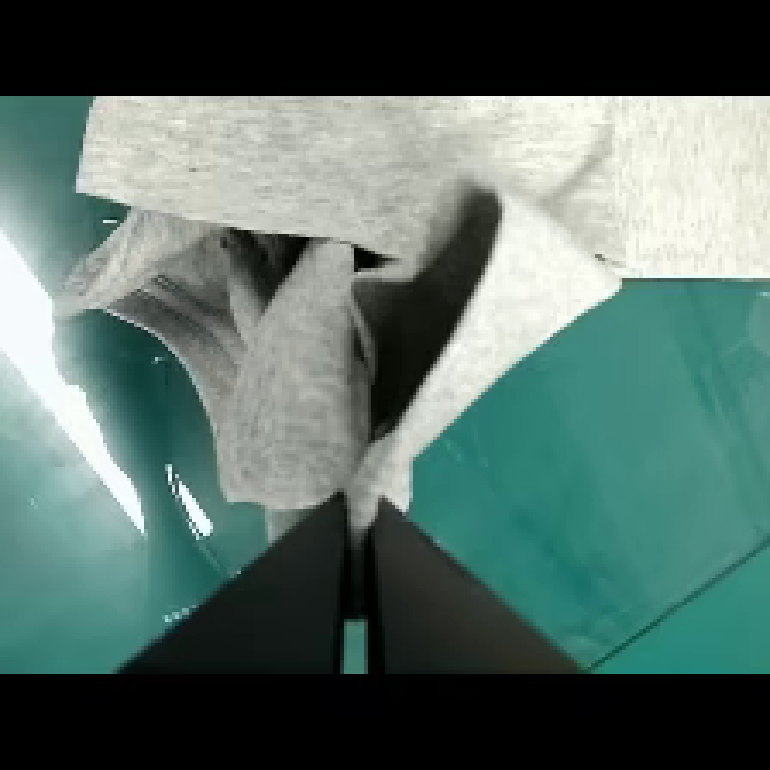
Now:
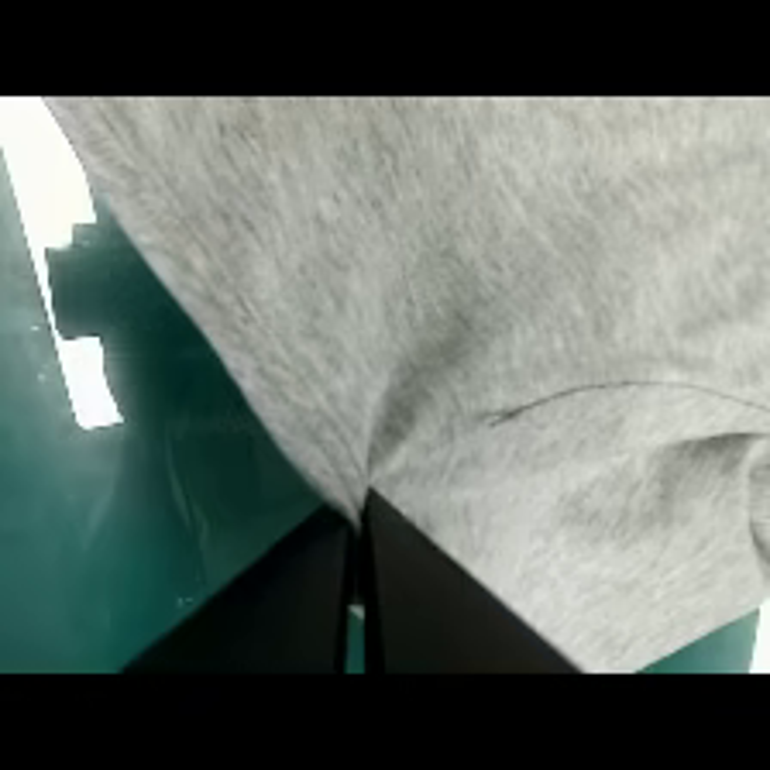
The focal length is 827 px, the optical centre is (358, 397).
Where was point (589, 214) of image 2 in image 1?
[229, 376]
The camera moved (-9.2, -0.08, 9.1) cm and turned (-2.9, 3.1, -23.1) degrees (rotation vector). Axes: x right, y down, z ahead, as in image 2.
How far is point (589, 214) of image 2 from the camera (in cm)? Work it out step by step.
In image 1: (229, 376)
Lens distortion: small
Corrected for the turn = (229, 376) rotated by (2.9, -3.1, 23.1) degrees = (211, 276)
Disparity in x = 211 - 589 = -378 px
Pixels from centre = 211 - 358 = -147 px
Depth = (focal length * move right - pixels from centre * move ahead) / disparity = (827 * (-9.2) - (-147) * 9.1) / (-378) = (-7608.4 - (-1337.7)) / (-378) = -6270.7 / (-378) = 16.6 cm
